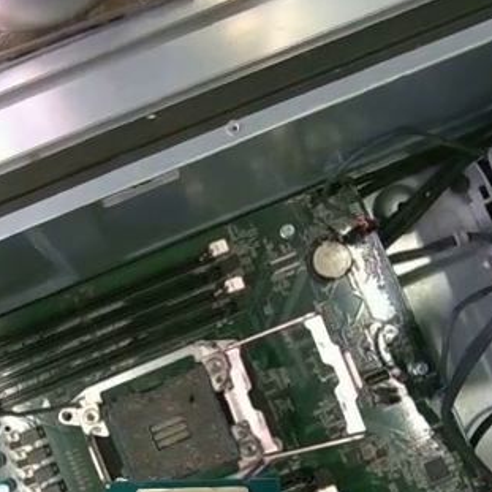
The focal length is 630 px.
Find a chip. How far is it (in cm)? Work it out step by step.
Pixel: (170, 431)
Opposite edges: (117, 449), (222, 410)
Apparent size = sqrt((222 - 117)^2 + (449 - 410)^2) = 112 px
Real size: about 5.8 cm
Depth = focal length * real size / apparent size = 630 * 5.8 / 112 = 32.6 cm
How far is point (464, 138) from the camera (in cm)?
33.4
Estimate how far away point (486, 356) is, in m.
0.34
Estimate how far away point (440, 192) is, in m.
0.34
